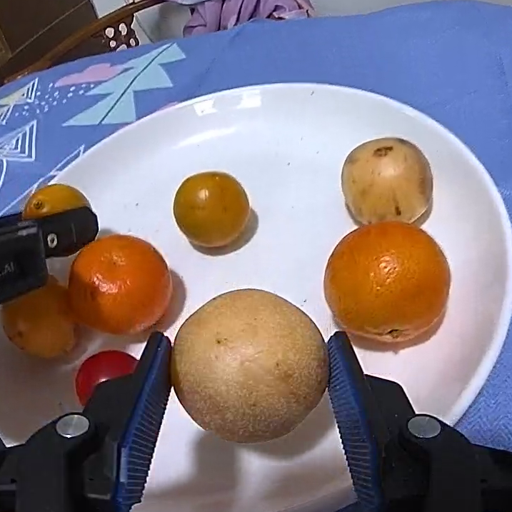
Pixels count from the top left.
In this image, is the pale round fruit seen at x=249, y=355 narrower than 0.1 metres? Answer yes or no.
yes
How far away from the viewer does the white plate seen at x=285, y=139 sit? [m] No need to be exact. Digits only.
0.27
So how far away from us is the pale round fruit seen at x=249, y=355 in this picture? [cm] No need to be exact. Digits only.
11
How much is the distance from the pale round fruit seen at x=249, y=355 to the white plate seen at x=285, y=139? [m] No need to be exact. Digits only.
0.19
